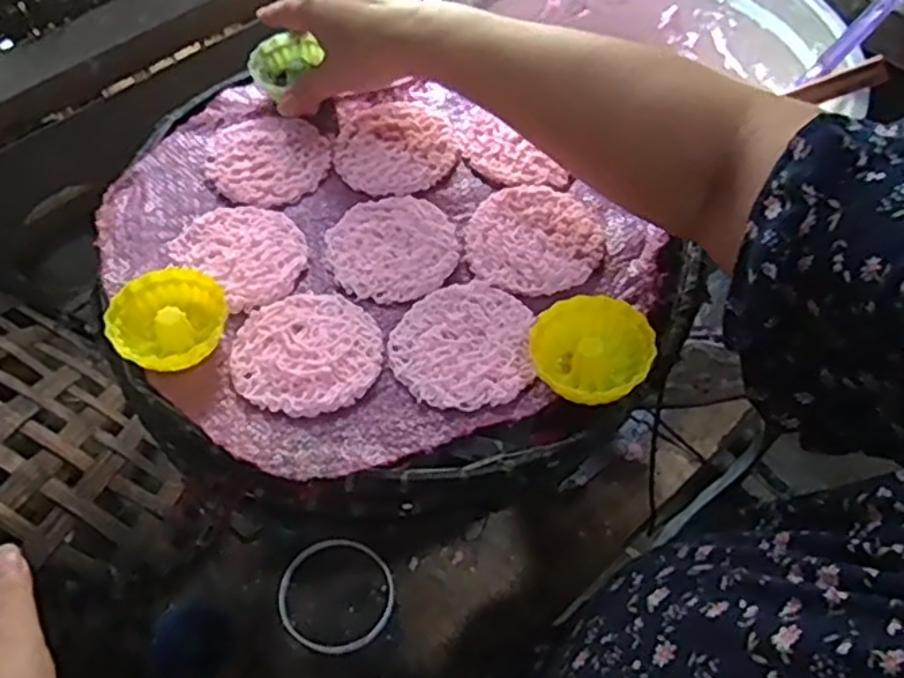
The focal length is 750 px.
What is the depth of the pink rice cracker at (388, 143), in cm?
50.1
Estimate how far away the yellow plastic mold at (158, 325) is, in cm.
41.4
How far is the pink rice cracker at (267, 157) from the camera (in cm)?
49.7
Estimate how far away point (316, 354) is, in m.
0.408
